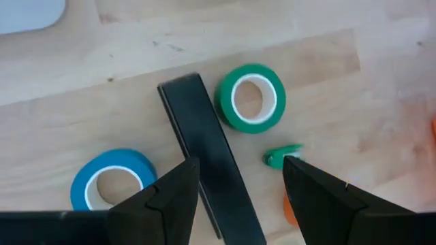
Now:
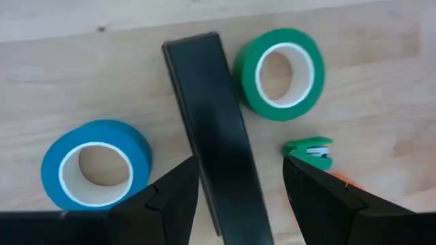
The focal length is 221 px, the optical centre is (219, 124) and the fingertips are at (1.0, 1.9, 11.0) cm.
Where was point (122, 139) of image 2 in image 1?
[132, 162]
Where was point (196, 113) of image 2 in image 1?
[190, 136]
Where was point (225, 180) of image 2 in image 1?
[220, 190]
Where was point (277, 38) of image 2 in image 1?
[244, 71]
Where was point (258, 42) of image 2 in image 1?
[230, 76]
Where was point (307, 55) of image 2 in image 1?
[269, 81]
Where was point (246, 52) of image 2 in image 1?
[222, 85]
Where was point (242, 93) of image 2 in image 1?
[223, 116]
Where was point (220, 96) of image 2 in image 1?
[205, 120]
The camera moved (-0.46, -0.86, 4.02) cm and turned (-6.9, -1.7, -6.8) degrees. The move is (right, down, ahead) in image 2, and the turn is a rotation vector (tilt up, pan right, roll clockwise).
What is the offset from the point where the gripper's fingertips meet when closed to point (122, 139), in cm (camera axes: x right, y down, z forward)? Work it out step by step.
Same point in image 1: (132, 162)
Lens distortion: small
Corrected for the turn = (132, 162) rotated by (6.9, 1.7, 6.8) degrees = (138, 125)
Shift in x = 138 - 122 = 16 px
Pixels from centre = 138 - 219 = -81 px
Depth = (focal length × move right - pixels from centre × move ahead) / shift = (221 × (-0.46) - (-81) × 4.02) / 16 = (-101.66 - (-325.62)) / 16 = 223.96 / 16 = 14.0 cm
Right of the camera = (x - centre x) × depth / focal length = (122 - 219) × 14.0 / 221 = -6.1 cm
Down from the camera = (y - centre y) × depth / focal length = (139 - 124) × 14.0 / 221 = 1.0 cm
From the fingertips = (right, down, depth) - fingertips = (-6.1, 1.0, 14.0) - (1.0, 1.9, 11.0) = (-7.1, -0.9, 3.0) cm
Would the fingertips close on that exact spot? no
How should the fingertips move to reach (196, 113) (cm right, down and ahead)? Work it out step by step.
Same point in image 1: (190, 136)
Lens distortion: small
Corrected for the turn = (190, 136) rotated by (6.9, 1.7, 6.8) degrees = (197, 106)
Shift in y = 106 - 113 = -7 px, too small to triangulate
Depth ≈ 12.1 cm
Right of the camera = (x - centre x) × depth / focal length = (196 - 219) × 12.1 / 221 = -1.3 cm
Down from the camera = (y - centre y) × depth / focal length = (113 - 124) × 12.1 / 221 = -0.6 cm
From the fingertips = (right, down, depth) - fingertips = (-1.3, -0.6, 12.1) - (1.0, 1.9, 11.0) = (-2.3, -2.5, 1.1) cm
Would the fingertips close on that exact spot? no
